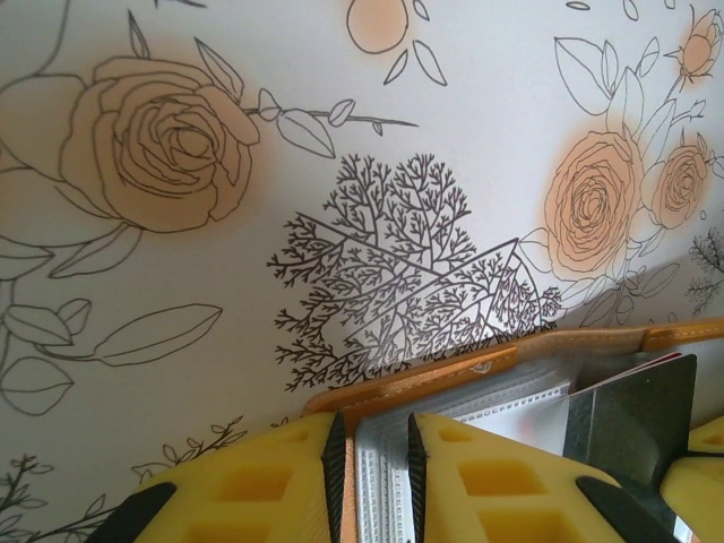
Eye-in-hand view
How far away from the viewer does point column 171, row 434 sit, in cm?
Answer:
Looks like 8.0 centimetres.
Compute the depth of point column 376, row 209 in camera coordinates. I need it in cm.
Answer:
8.8 centimetres, roughly.
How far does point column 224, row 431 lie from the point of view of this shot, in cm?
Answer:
Looks like 8.5 centimetres.
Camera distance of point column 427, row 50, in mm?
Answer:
Estimated at 84 millimetres.
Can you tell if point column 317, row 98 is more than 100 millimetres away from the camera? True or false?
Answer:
false
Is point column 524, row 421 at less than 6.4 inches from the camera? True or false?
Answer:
true
